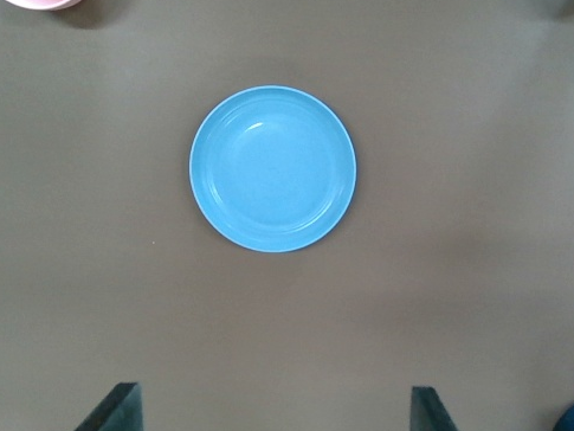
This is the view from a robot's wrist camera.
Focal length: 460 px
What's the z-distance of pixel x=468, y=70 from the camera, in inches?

around 21.2in

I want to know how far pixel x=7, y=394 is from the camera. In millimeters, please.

around 650mm

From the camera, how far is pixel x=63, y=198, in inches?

around 23.3in

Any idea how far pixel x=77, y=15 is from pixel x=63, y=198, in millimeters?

around 218mm

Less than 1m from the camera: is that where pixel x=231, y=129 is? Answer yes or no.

yes

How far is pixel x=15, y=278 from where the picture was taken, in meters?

around 0.615m

